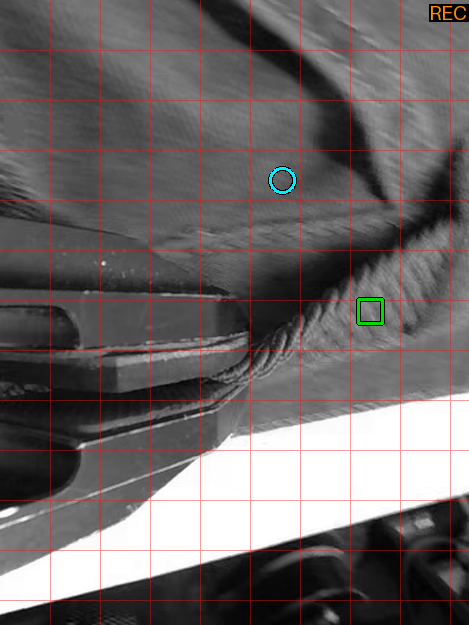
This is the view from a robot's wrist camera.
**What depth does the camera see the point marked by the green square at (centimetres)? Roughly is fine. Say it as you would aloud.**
Nine centimetres

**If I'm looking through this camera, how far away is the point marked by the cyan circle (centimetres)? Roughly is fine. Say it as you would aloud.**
Ten centimetres

